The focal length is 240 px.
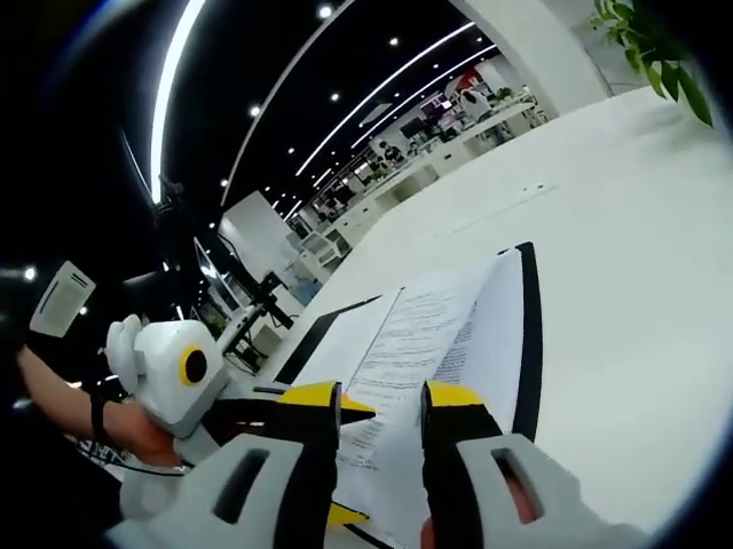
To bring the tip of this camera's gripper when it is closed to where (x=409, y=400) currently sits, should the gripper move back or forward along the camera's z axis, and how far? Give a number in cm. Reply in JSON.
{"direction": "forward", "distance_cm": 6.2}

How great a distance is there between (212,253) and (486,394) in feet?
2.225

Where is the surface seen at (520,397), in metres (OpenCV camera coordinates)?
(0.098, 0.079, 0.129)

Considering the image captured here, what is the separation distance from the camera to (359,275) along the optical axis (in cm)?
63.1

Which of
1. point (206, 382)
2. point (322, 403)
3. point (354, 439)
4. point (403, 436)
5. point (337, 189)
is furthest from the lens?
point (337, 189)

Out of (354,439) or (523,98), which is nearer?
(354,439)

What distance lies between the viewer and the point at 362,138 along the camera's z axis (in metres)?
5.263

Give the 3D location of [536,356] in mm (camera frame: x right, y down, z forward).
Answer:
(118, 56, 143)

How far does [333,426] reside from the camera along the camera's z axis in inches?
2.63

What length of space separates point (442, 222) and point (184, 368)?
512mm

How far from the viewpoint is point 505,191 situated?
0.402m

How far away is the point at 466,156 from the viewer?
1.894m

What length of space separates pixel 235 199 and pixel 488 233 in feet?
17.714

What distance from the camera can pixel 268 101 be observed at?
2.201 meters

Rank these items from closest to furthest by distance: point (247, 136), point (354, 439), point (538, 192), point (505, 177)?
point (354, 439)
point (538, 192)
point (505, 177)
point (247, 136)

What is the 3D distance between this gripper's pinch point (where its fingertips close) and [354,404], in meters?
0.079

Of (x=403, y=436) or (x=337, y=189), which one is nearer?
(x=403, y=436)

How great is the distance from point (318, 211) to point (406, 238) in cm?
498.9

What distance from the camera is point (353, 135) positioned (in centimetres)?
522.7

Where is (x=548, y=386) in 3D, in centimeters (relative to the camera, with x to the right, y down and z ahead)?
(11.5, 7.0, 12.0)

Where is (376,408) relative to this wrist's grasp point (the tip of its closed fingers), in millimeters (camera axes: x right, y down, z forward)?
(-3, 59, 79)

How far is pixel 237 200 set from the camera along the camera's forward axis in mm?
4494

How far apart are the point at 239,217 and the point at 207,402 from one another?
16.478ft

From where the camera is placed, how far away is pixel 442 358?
203 mm

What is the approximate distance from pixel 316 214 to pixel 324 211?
8.07 inches

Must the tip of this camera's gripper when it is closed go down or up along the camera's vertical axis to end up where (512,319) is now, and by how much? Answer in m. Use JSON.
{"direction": "up", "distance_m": 0.029}

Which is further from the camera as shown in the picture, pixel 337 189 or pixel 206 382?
pixel 337 189
